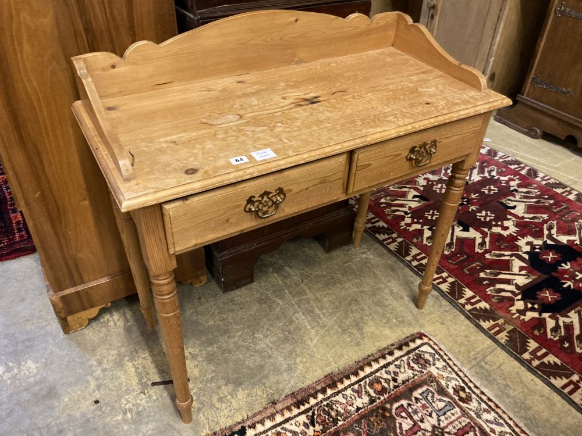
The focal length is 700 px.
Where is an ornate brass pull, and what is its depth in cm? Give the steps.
Position in the image: (265, 203)
Edges: (244, 211), (286, 195)
Span in the image = √((286 - 244)² + (211 - 195)²) = 45 px
Physical span ≈ 10.2 cm
Depth = focal length · physical span / span in the image = 700 · 10.2 / 45 = 158.7 cm
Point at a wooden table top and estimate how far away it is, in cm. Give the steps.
Position in the image: (271, 119)
Edges: (93, 151), (501, 96)
Span in the image = √((501 - 93)² + (151 - 96)²) = 412 px
Physical span ≈ 100.7 cm
Depth = focal length · physical span / span in the image = 700 · 100.7 / 412 = 171.1 cm
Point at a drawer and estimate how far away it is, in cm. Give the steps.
Position in the image: (251, 196)
Edges: (167, 229), (347, 172)
Span in the image = √((347 - 167)² + (229 - 172)²) = 189 px
Physical span ≈ 42.5 cm
Depth = focal length · physical span / span in the image = 700 · 42.5 / 189 = 157.4 cm
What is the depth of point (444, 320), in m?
2.259
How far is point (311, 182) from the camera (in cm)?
164.7
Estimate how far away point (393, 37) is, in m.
2.129
